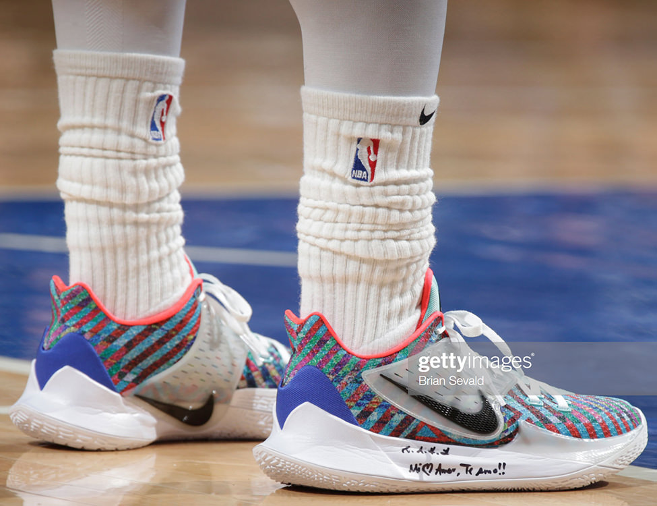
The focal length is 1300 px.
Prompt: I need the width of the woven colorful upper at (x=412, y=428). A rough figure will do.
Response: Somewhere near 97 mm.

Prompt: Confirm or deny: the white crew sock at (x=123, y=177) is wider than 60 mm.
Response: yes

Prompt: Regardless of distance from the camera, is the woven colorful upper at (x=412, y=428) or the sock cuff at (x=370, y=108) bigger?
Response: The woven colorful upper, in real size.

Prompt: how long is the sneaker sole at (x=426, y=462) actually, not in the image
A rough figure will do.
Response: Estimated 300 mm.

